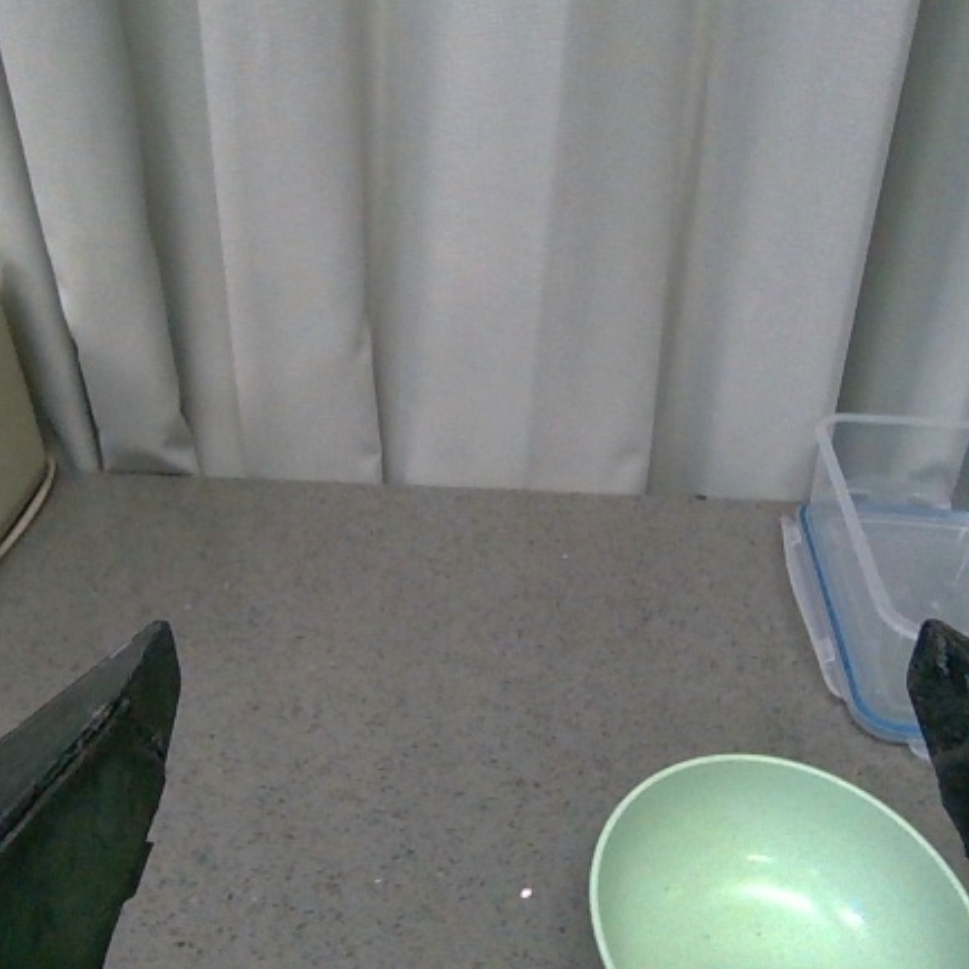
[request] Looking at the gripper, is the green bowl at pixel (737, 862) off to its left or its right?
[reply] right
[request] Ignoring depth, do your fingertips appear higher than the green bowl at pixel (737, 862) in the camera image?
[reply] yes
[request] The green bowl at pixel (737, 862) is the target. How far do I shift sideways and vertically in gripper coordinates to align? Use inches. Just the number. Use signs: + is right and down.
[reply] (4, 10)
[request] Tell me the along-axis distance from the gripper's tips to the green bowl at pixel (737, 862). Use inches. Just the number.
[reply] 6
